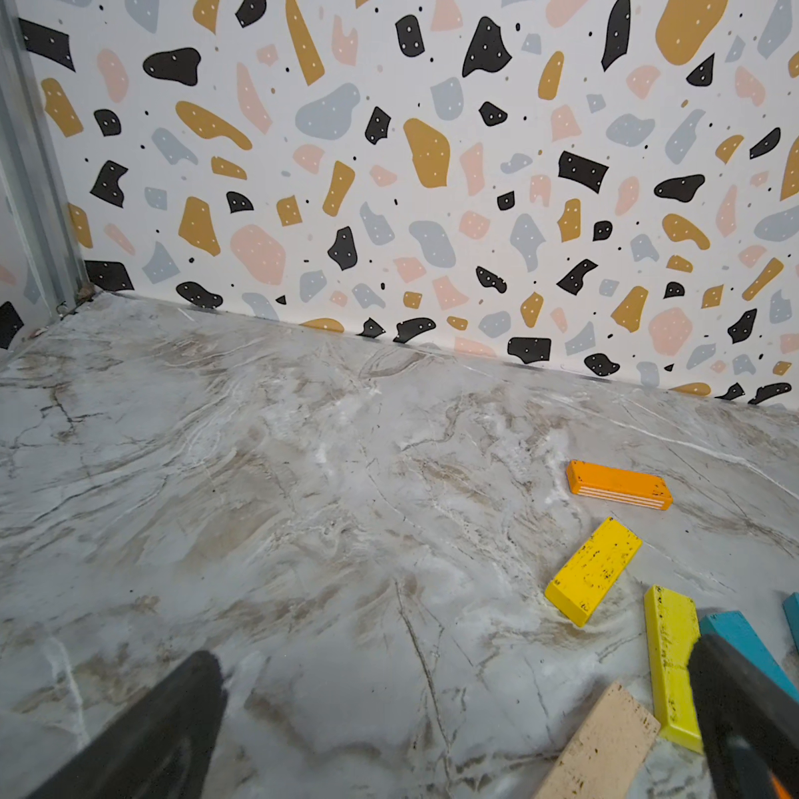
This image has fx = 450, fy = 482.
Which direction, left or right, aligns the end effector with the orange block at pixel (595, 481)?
Right.
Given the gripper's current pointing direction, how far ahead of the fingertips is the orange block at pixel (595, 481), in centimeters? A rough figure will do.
25 centimeters.
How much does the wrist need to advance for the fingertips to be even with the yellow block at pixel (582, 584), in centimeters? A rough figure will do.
15 centimeters.
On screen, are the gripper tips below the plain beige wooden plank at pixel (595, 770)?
Nope.
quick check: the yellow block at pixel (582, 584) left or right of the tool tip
Right.
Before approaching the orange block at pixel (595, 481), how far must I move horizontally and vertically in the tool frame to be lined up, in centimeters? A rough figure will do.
Right by 13 centimeters / down by 13 centimeters.
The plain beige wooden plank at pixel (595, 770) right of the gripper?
Yep.
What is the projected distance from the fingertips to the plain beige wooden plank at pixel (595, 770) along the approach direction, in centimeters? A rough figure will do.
6 centimeters.
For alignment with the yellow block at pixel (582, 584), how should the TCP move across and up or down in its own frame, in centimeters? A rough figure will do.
Right by 9 centimeters / down by 14 centimeters.
